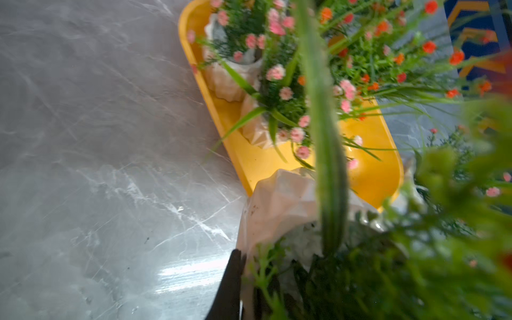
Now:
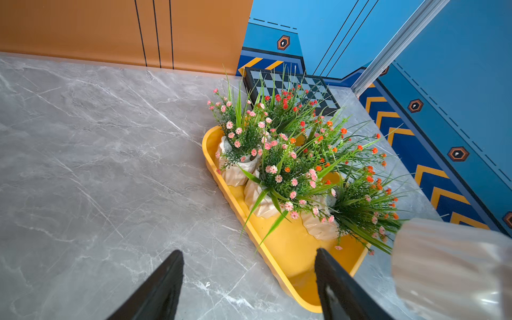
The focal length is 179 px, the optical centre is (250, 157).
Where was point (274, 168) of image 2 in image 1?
[280, 70]
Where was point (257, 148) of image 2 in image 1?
[259, 34]
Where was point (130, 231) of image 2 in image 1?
[86, 134]
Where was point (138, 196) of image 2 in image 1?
[96, 91]
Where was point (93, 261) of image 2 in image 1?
[42, 162]
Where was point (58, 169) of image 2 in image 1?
out of view
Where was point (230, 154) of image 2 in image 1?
[220, 47]
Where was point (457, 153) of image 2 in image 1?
out of view
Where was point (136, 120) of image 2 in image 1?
out of view
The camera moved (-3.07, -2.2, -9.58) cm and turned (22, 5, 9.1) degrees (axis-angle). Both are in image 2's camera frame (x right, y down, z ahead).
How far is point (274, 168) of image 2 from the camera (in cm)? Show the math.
Match in image 1: (280, 70)
Lens distortion: small, but non-square pixels can throw off triangulation
Estimated depth ≈ 25.3 cm
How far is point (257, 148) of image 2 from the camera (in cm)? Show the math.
Match in image 1: (259, 34)
Lens distortion: small, but non-square pixels can throw off triangulation
Estimated depth ≈ 29.7 cm
